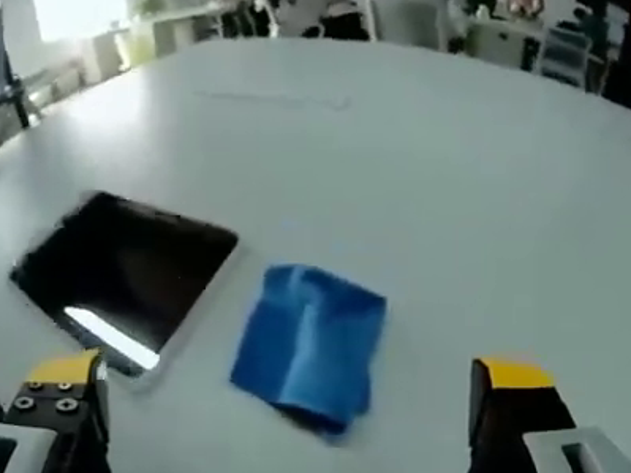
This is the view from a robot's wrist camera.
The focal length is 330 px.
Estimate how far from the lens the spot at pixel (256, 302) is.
About 9.6 in.
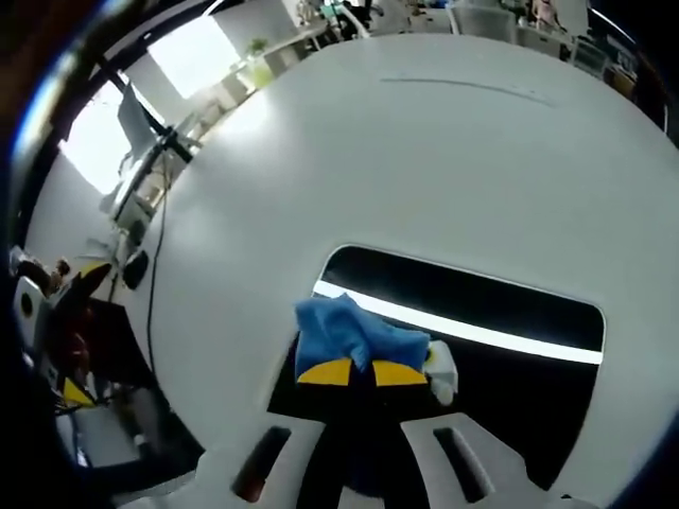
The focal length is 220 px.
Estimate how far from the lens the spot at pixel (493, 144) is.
About 6.9 in.
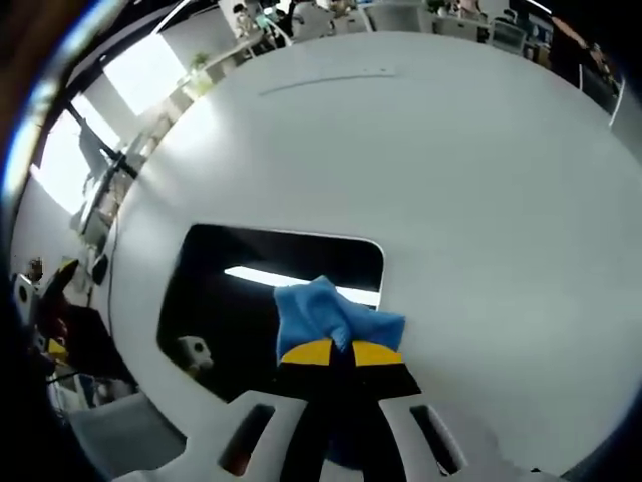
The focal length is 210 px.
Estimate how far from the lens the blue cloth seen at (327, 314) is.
About 4.5 in.
